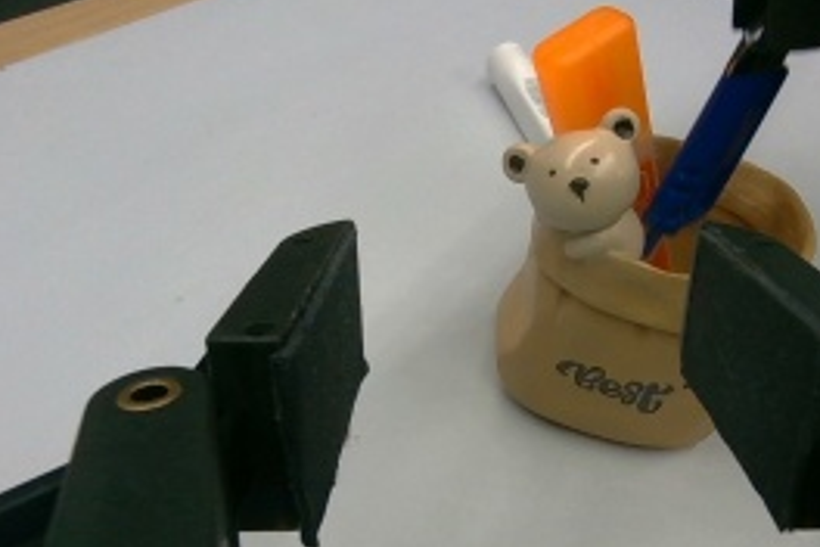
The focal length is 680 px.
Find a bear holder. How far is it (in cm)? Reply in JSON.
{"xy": [628, 343], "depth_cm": 18.7}
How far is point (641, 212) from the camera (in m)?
0.19
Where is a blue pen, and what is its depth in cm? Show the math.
Position in the image: (709, 147)
Edges: (686, 135), (738, 164)
Size in the image = √((738 − 686)² + (164 − 135)²) = 60 px
Physical size ≈ 1.5 cm
Depth = focal length × physical size / size in the image = 680 × 1.5 / 60 = 17.0 cm
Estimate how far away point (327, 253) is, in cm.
9.7
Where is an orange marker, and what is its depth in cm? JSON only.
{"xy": [591, 69], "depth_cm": 16.8}
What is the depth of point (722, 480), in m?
0.22
